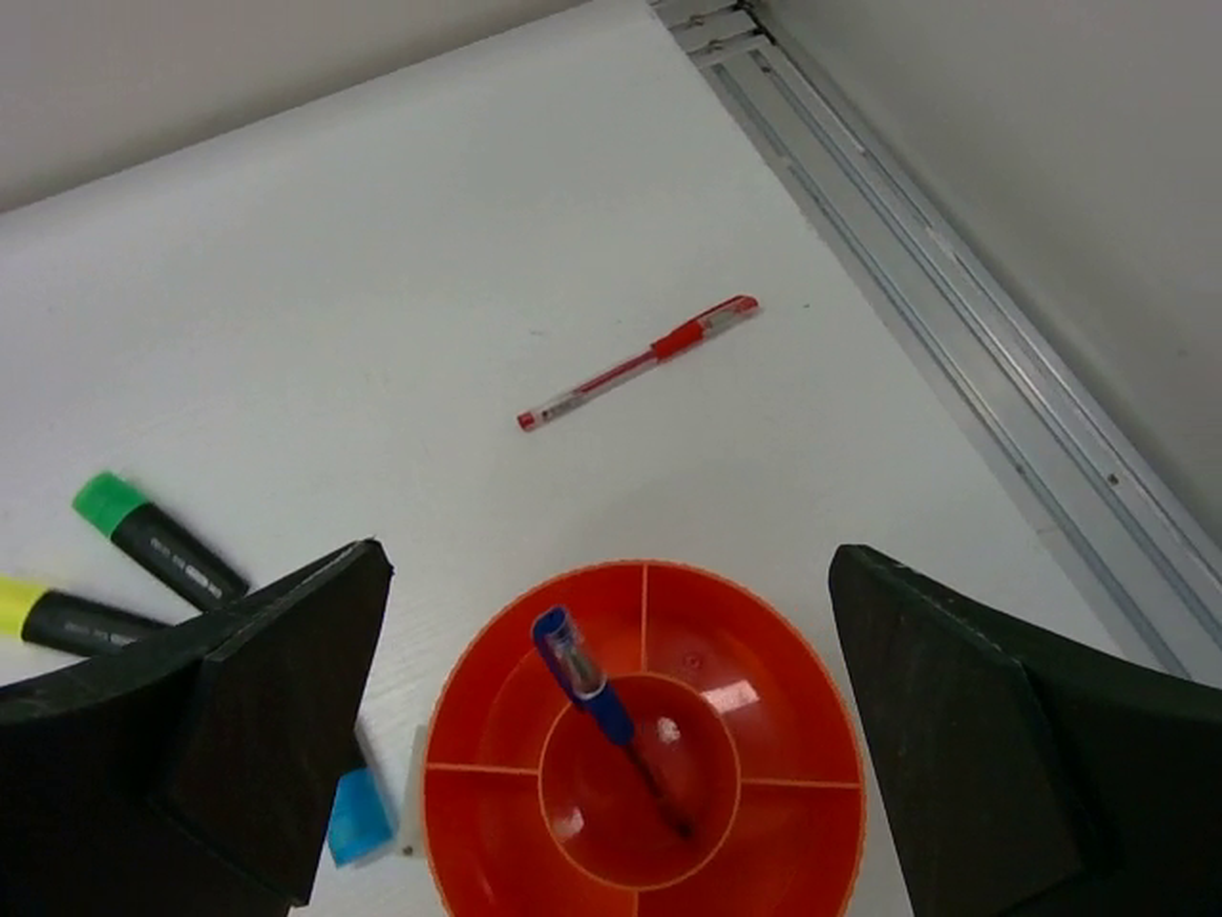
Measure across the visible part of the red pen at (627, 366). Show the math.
Actual size ≈ 14.8 cm
Opposite edges: (520, 422), (754, 300)
Size in the image = √((754 - 520)² + (422 - 300)²) = 264 px
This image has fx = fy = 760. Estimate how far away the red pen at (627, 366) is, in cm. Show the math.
Distance from the camera = focal length · actual size / size in the image = 760 · 14.8 / 264 = 42.6 cm
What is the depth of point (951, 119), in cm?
46.3
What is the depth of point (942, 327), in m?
0.437
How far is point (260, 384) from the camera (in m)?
0.421
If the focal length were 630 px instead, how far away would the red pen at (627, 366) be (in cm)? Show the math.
Distance from the camera = focal length · actual size / size in the image = 630 · 14.8 / 264 = 35.3 cm
